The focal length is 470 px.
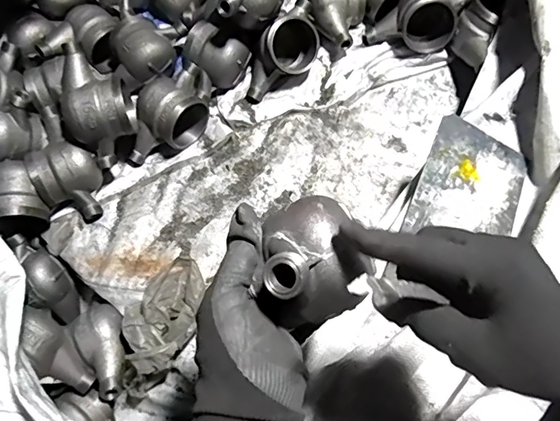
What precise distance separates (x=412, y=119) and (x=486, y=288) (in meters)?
0.520

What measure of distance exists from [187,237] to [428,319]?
1.496ft

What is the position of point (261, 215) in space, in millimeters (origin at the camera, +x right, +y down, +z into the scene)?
(-25, 7, 670)

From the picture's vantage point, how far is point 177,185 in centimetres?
68.8

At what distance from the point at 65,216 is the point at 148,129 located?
171 millimetres

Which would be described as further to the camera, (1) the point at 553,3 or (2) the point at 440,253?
(1) the point at 553,3

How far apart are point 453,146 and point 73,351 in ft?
1.692

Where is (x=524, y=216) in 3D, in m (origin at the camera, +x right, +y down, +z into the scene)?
(0.275, 0.006, 0.534)

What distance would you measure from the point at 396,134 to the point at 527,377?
511 millimetres

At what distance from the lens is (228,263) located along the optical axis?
0.963 ft

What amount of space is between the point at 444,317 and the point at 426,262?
3.1 centimetres

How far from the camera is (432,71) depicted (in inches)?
29.71

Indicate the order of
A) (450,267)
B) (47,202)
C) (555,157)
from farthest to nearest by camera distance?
(47,202) → (555,157) → (450,267)

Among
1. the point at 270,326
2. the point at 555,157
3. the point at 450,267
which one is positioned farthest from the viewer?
the point at 555,157

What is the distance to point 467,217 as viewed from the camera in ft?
1.681

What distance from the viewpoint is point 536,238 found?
0.467m

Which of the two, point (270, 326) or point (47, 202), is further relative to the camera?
point (47, 202)

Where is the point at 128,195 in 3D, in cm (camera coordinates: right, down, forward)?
(-21.9, -2.2, 68.5)

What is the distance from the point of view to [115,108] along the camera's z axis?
0.602 m

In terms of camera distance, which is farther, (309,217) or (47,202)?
(47,202)

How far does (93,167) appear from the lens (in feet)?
2.113

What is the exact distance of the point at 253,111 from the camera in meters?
0.723

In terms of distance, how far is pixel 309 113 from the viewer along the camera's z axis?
2.381ft
